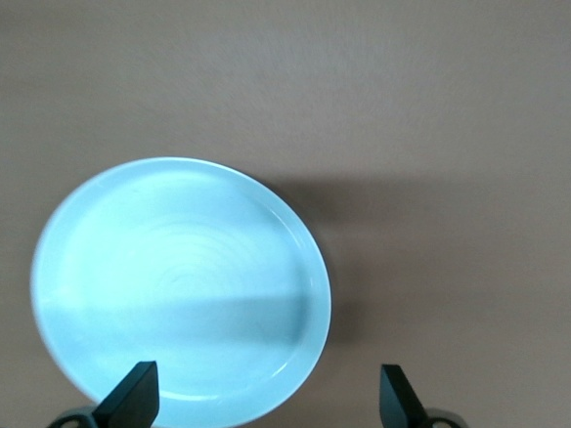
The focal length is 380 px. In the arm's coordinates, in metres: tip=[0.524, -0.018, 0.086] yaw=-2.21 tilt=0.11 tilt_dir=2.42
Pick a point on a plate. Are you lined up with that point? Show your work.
Plate: pixel (183, 294)
Going straight down, the gripper lands at: (281, 297)
Error right in the image ≈ -0.065 m
Error up in the image ≈ 0.003 m
Image right, in the arm's axes = (cos(yaw), sin(yaw)) = (cos(-2.21), sin(-2.21)) = (-0.597, -0.803)
Image up, in the arm's axes = (-sin(yaw), cos(yaw)) = (0.803, -0.597)
Move = error right × image right + error up × image up = -0.065 × (-0.597, -0.803) + 0.003 × (0.803, -0.597) = (0.041, 0.050) m
Goal = tip + move = (0.524, -0.018) + (0.041, 0.050) = (0.565, 0.032) m
Distance to move = √(0.041² + 0.050²) = 0.065 m
Lined up (within 0.02 m)? 0.065 ≥ 0.02, so no
